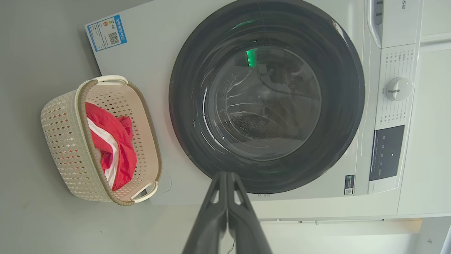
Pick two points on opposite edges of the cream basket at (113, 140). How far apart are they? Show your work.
Physical size ≈ 22.7 cm
Endpoints: (54, 161), (152, 128)
Size in pixels = √((152 - 54)² + (161 - 128)²) = 103 px
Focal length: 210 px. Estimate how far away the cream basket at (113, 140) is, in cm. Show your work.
Depth = focal length · physical size / size in pixels = 210 · 22.7 / 103 = 46.3 cm
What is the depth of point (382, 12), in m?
0.371
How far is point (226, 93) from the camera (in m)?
0.529
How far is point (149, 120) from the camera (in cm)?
55.6
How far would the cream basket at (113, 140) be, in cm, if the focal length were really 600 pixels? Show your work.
Depth = focal length · physical size / size in pixels = 600 · 22.7 / 103 = 132.2 cm
